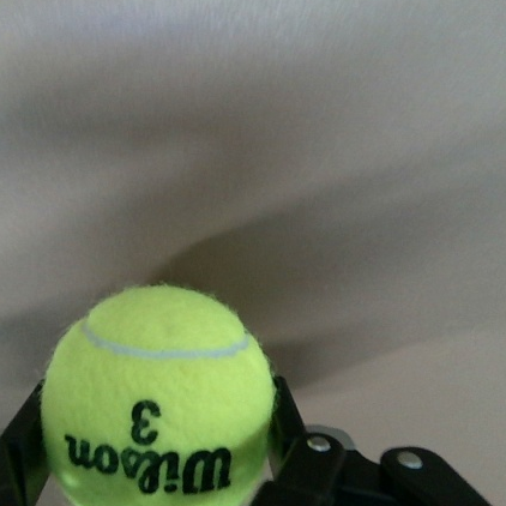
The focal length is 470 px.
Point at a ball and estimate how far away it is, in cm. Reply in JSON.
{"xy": [157, 391], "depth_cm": 11.7}
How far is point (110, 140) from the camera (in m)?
0.15
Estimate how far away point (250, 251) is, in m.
0.16
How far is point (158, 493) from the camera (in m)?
0.12
